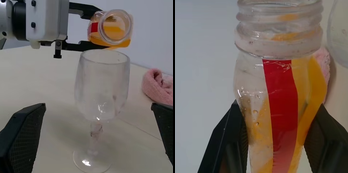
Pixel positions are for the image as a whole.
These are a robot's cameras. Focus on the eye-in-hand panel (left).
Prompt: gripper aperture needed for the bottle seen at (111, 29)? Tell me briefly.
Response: Maybe 5.5 centimetres.

